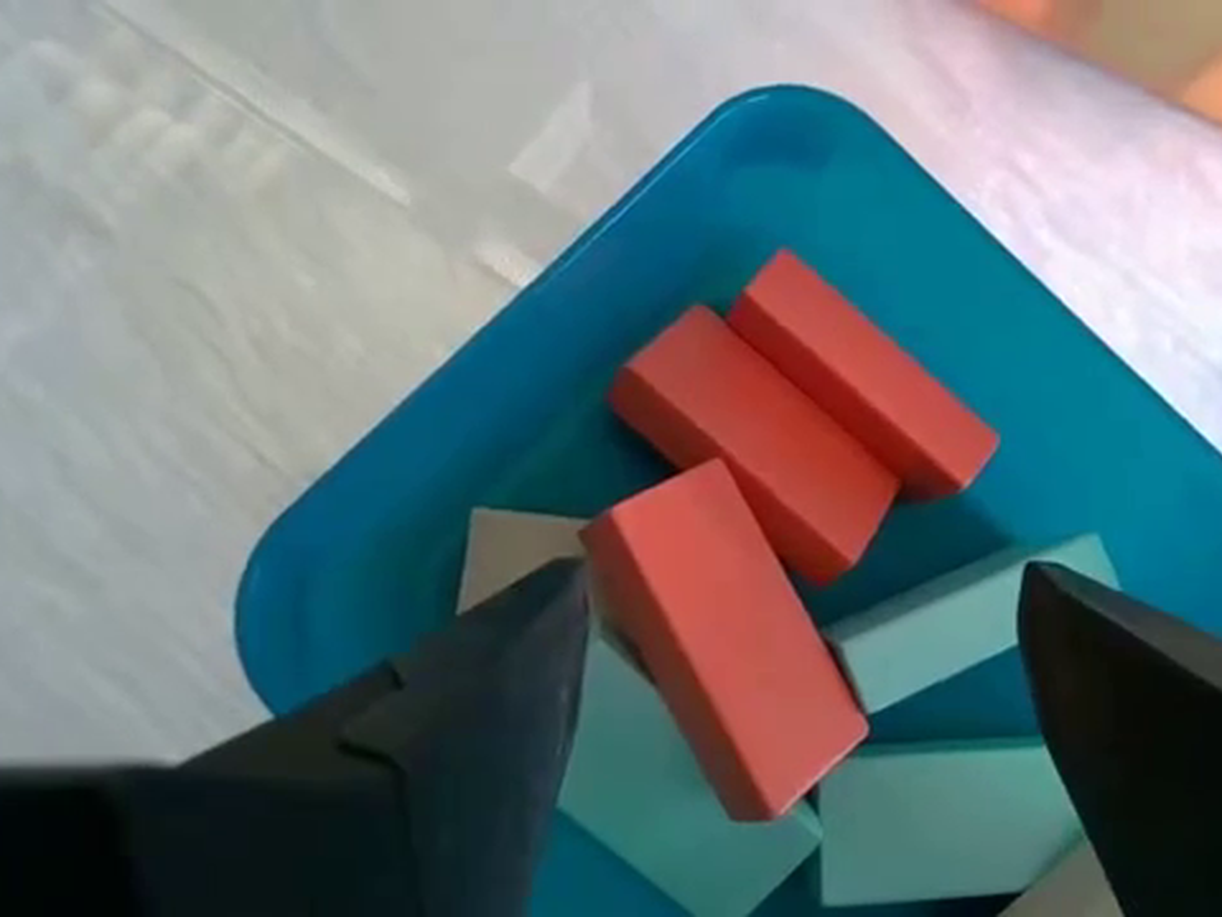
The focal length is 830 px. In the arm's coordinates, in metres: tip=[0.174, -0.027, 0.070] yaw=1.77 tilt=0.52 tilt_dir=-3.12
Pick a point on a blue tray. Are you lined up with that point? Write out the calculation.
Blue tray: pixel (329, 612)
Spot straight below the gripper: (766, 592)
Error right in the image: about -0.075 m
Error up in the image: about -0.003 m
Image right, in the arm's axes = (cos(yaw), sin(yaw)) = (cos(1.77), sin(1.77)) = (-0.198, 0.980)
Image up, in the arm's axes = (-sin(yaw), cos(yaw)) = (-0.980, -0.198)
Move = error right * image right + error up * image up = -0.075 * (-0.198, 0.980) + (-0.003) * (-0.980, -0.198) = (0.018, -0.073) m
Target = tip + move = (0.174, -0.027) + (0.018, -0.073) = (0.192, -0.100) m
Distance to move = sqrt(0.018^2 + (-0.073)^2) = 0.075 m
Lined up (within 0.02 m)? 0.075 >= 0.02, so no
